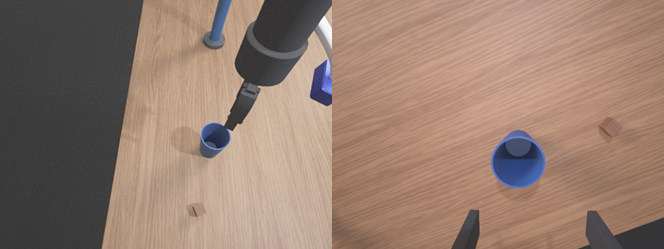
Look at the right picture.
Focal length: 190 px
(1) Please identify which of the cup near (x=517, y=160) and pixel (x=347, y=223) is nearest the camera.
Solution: the cup near (x=517, y=160)
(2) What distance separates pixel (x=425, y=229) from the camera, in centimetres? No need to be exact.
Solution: around 43cm
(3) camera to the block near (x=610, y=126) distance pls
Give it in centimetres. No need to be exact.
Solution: around 32cm
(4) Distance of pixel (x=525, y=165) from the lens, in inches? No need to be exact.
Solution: around 13in
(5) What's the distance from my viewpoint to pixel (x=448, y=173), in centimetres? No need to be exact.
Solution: around 40cm
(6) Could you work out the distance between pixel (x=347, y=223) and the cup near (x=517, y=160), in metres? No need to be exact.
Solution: around 0.39m
